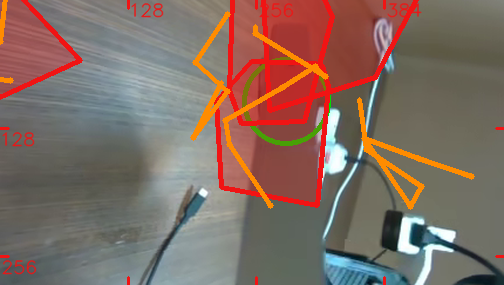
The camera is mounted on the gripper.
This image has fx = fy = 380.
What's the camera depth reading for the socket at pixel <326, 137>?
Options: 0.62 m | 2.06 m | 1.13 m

0.62 m

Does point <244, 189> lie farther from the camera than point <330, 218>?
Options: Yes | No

No

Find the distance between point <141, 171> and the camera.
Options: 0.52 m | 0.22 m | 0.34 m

0.34 m

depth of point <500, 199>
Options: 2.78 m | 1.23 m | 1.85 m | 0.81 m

0.81 m

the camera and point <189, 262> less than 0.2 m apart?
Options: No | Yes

No

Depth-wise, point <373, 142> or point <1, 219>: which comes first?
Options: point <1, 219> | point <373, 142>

point <1, 219>

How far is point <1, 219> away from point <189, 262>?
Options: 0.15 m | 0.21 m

0.21 m

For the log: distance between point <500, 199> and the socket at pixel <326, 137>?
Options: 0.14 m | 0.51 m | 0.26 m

0.51 m

